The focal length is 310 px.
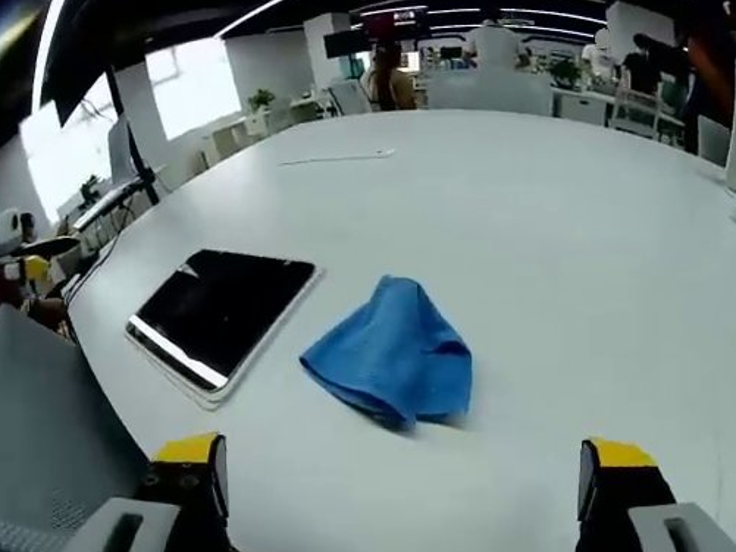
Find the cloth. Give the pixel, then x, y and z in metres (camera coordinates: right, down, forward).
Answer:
[392,351], at (0.014, 0.044, 0.175)

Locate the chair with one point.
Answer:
(18, 417)

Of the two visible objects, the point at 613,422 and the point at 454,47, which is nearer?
the point at 613,422

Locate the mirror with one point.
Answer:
(221, 314)

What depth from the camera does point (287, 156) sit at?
0.80 metres

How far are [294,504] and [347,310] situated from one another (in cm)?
15.3

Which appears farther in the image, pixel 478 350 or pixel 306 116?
pixel 306 116

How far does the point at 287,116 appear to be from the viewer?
3.98 meters

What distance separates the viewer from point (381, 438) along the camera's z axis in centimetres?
15.8

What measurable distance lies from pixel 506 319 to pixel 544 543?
15.7cm

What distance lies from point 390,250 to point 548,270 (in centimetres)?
15.5

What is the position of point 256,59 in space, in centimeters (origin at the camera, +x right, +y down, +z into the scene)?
(-244.4, -471.3, 513.2)

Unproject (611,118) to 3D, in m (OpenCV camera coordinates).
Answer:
(2.094, -1.479, 1.820)

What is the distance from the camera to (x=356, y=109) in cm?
215.5

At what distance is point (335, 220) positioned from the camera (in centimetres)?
38.7

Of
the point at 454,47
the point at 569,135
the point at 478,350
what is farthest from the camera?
the point at 454,47

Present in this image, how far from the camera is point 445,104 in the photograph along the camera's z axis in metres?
1.09

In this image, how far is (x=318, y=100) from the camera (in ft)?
13.74

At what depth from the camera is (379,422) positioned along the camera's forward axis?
0.17 metres

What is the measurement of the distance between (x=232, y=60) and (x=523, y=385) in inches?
274.34
